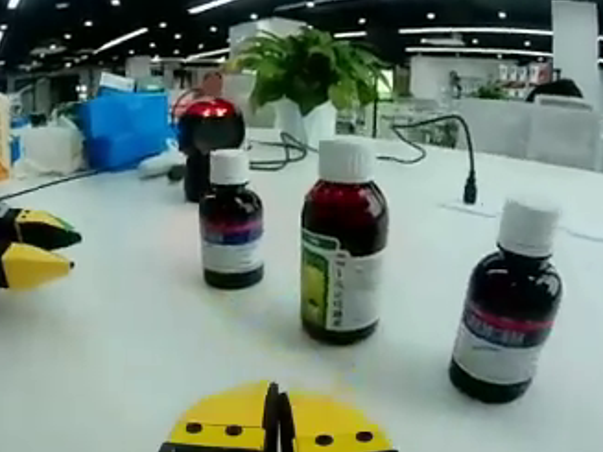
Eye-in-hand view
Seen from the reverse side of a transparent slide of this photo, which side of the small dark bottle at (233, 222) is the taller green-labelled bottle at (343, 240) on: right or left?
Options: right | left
left
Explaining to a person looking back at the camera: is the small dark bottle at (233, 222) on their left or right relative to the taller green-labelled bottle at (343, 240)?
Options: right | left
right
